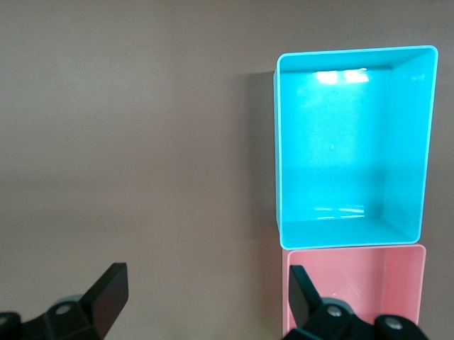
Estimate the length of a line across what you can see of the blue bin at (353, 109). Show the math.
Actual span ≈ 24.2 cm
Edge pixels: (276, 149), (428, 146)
Span in the image = √((428 - 276)² + (149 - 146)²) = 152 px
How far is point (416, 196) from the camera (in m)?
0.46
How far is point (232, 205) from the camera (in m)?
0.56
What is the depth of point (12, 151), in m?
0.54
